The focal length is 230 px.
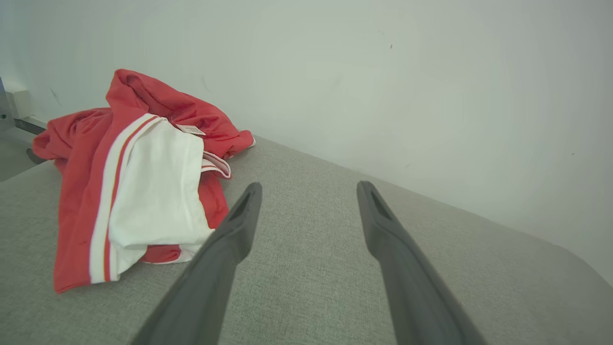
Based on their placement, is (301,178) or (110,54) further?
(110,54)

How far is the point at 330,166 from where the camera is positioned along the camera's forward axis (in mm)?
467

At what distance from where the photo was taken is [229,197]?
291 mm

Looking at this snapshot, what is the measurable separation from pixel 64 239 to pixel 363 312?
264mm

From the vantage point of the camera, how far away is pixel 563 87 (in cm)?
51.4

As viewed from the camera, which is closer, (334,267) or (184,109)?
(334,267)

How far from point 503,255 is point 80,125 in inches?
24.69

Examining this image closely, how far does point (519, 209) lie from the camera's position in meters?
0.674

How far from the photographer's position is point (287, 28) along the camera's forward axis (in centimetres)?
51.6

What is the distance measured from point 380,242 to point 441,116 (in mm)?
606

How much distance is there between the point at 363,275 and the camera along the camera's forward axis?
0.854 feet

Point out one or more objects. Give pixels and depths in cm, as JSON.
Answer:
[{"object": "red garment", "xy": [138, 191], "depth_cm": 19.0}]

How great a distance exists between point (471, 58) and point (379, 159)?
1.003 feet

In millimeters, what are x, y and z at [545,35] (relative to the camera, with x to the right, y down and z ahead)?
(519, -322, 473)

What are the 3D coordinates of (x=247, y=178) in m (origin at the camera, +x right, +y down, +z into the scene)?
(-0.086, -0.006, 0.336)

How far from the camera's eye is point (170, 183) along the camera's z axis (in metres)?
0.222

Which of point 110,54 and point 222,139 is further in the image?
point 110,54

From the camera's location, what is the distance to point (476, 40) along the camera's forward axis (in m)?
0.492
